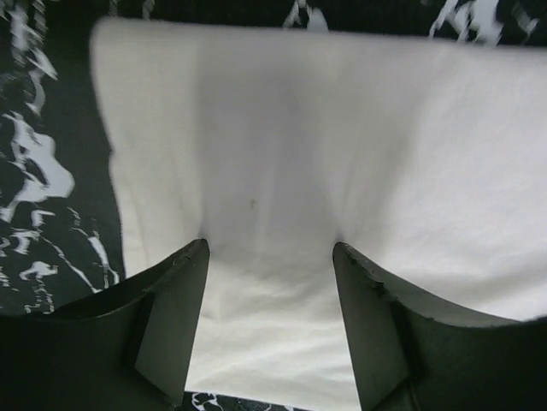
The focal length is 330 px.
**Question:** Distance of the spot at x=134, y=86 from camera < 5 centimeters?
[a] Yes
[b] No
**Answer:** b

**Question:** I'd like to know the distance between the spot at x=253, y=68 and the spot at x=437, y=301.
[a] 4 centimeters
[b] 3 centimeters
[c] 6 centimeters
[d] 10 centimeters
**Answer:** d

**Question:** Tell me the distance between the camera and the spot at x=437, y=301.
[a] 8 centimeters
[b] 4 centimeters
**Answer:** a

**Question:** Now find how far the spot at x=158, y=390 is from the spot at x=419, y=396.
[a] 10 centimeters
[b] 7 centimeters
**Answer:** b

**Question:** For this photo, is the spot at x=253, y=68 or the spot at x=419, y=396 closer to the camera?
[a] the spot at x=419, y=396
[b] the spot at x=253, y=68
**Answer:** a

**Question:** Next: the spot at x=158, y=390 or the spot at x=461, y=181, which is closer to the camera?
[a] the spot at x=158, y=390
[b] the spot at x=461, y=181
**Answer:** a

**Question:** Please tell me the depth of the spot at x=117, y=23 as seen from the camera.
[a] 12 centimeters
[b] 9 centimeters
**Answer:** a

